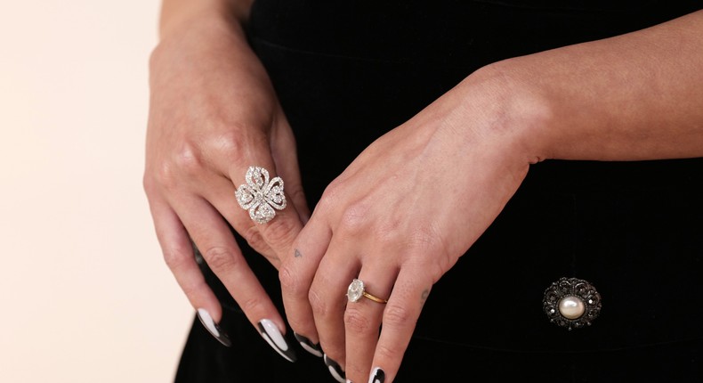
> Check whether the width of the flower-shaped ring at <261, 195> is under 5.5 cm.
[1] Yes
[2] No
[1]
